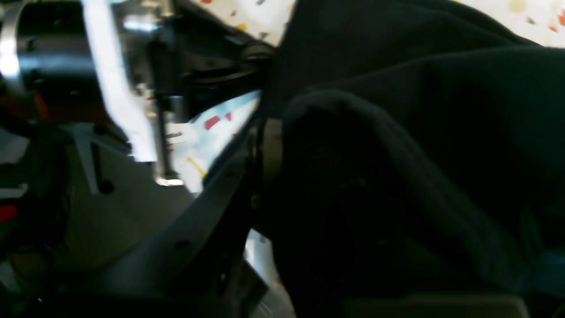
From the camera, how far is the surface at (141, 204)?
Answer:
Roughly 132.1cm.
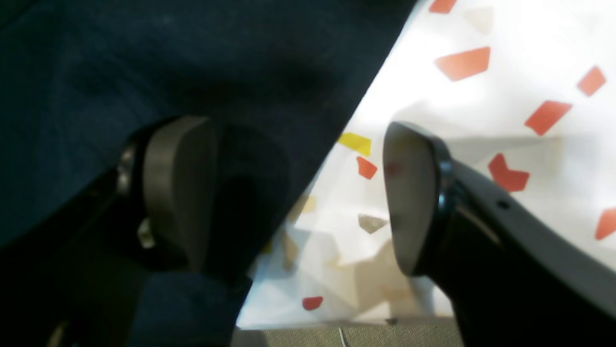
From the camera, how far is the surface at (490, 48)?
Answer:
Roughly 9.4cm.
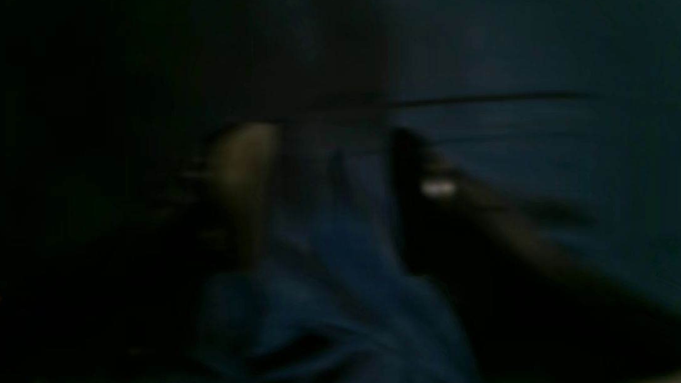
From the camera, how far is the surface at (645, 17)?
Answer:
Roughly 16.6cm.
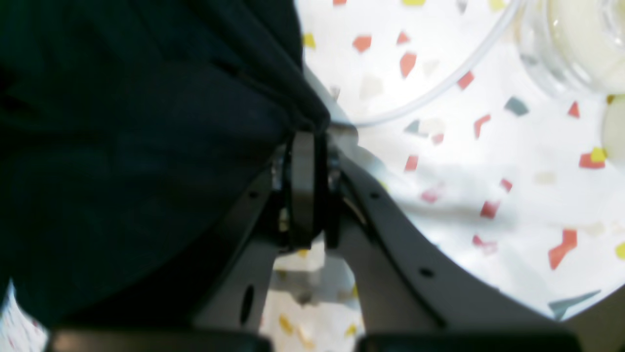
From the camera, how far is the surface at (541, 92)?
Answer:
Roughly 11.6cm.
